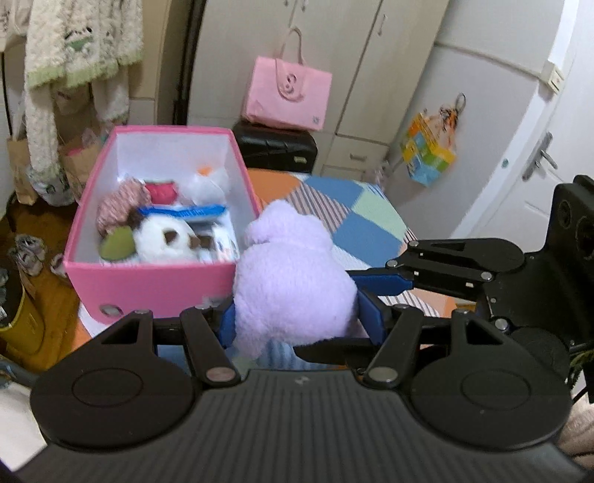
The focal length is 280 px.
<question>Measure the straight-line distance from the pink box at pixel [147, 286] to pixel [153, 220].
(1) 0.4 inches
(2) 3.8 inches
(3) 1.8 inches
(4) 0.8 inches</question>
<answer>(2) 3.8 inches</answer>
<question>Let me check the distance from the white-and-brown plush at pixel [167, 238] to the patchwork bed cover at pixel [371, 208].
(1) 37.0 inches
(2) 16.9 inches</question>
<answer>(2) 16.9 inches</answer>
<question>What's the camera depth reading for pixel [503, 149]?
(1) 9.8 inches
(2) 28.6 inches
(3) 48.9 inches
(4) 16.8 inches</question>
<answer>(2) 28.6 inches</answer>
<question>Is the pink box at pixel [147, 286] more distant from the camera than 4.9 inches?
(1) Yes
(2) No</question>
<answer>(1) Yes</answer>
<question>Please compare the patchwork bed cover at pixel [371, 208] and pixel [196, 288] and say which is nearer to the camera.
(1) pixel [196, 288]
(2) the patchwork bed cover at pixel [371, 208]</question>
<answer>(1) pixel [196, 288]</answer>
<question>Along the viewing direction, how far away is the white-and-brown plush at pixel [167, 238]?
(1) 11.2 inches
(2) 6.8 inches</question>
<answer>(1) 11.2 inches</answer>
<question>Please tell me the depth of pixel [102, 219] as seen from the camera.
(1) 7.8 inches
(2) 11.0 inches</question>
<answer>(2) 11.0 inches</answer>
